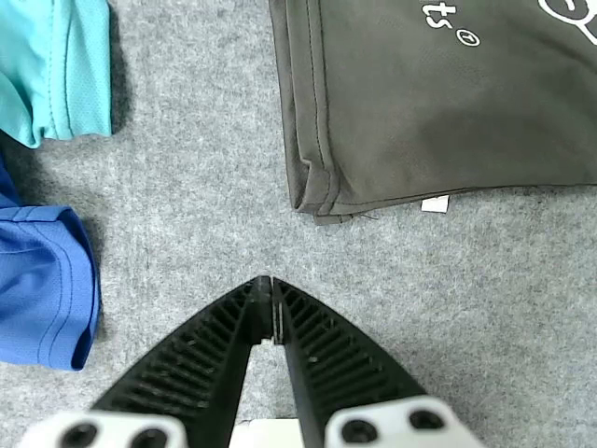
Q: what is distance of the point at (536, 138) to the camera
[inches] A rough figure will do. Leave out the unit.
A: 9
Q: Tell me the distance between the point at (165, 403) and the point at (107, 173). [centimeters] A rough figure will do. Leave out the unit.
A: 18
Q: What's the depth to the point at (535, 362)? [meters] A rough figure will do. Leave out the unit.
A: 0.24
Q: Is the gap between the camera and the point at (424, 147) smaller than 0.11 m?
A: no
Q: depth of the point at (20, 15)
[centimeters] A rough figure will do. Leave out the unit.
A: 20
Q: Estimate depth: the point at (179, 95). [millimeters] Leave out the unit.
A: 222
